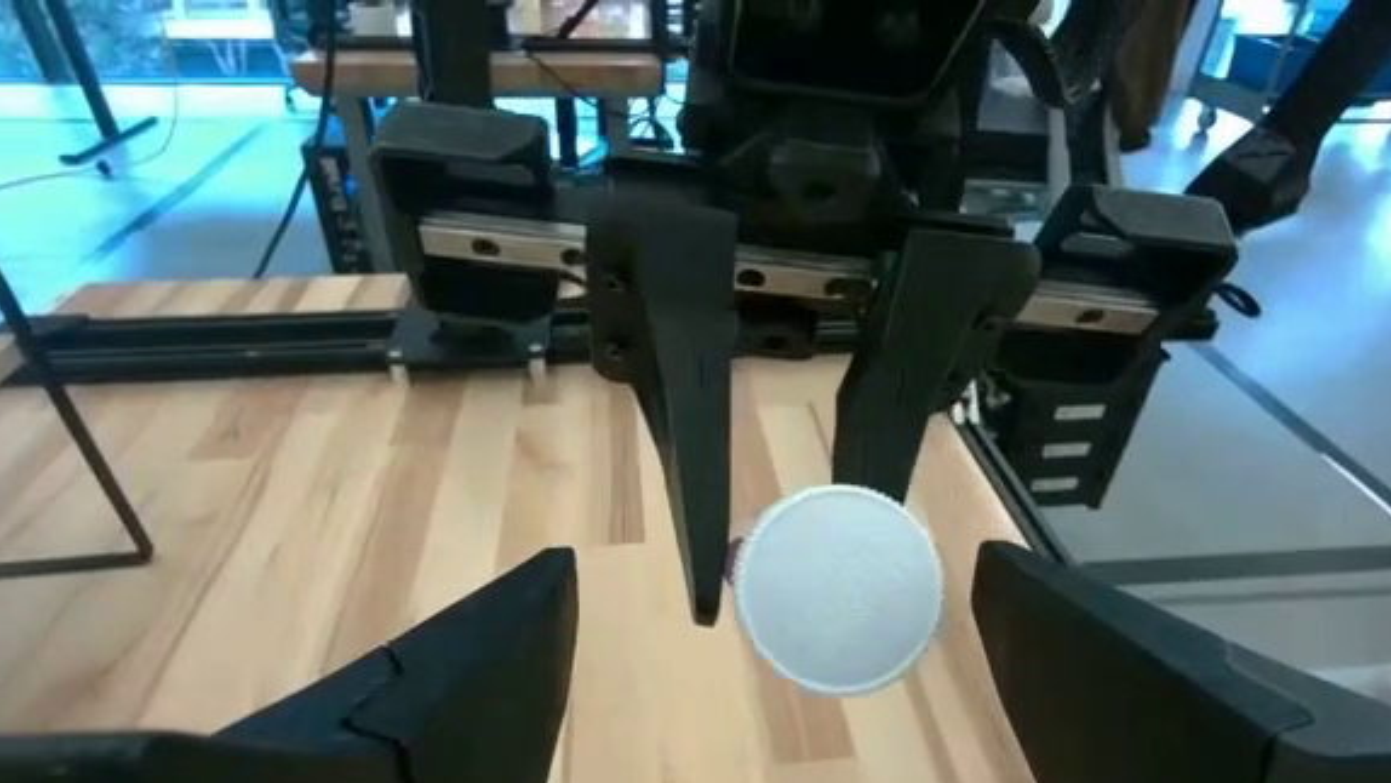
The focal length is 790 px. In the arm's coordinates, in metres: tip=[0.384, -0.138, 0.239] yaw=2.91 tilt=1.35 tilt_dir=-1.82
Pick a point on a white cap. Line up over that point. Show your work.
White cap: pixel (837, 570)
Where the gripper would land: (776, 580)
Gap right in the picture ≈ 0.007 m
Gap up in the picture ≈ -0.004 m
Picture right, in the arm's axes = (cos(yaw), sin(yaw)) = (cos(2.91), sin(2.91)) = (-0.973, 0.230)
Picture up, in the arm's axes = (-sin(yaw), cos(yaw)) = (-0.230, -0.973)
Move = gap right · picture right + gap up · picture up = 0.007 · (-0.973, 0.230) + (-0.004) · (-0.230, -0.973) = (-0.006, 0.006) m
Target = tip + move = (0.384, -0.138) + (-0.006, 0.006) = (0.378, -0.132) m
Length of the move = √((-0.006)² + 0.006²) = 0.008 m
Lined up already (within 0.02 m)? 0.008 < 0.02, so yes
